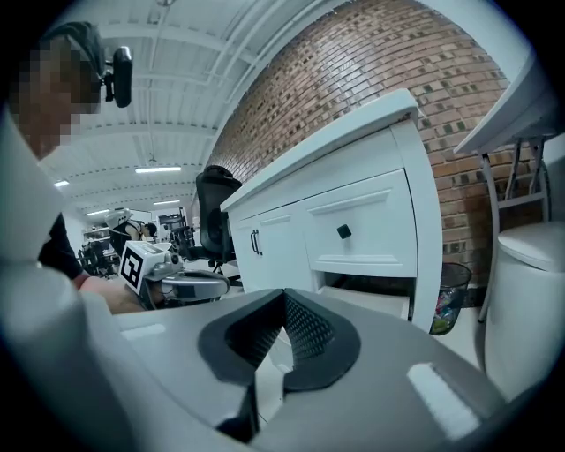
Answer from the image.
What distance is the point at (192,171) from the camera at? Answer: Approx. 348.0 centimeters
What distance is the point at (237,133) from the camera at? Answer: Approx. 158.6 centimeters
What distance is the point at (361,196) from the camera at? Answer: Approx. 26.1 centimeters
What distance is the point at (296,144) from the camera at? Answer: Approx. 91.1 centimeters
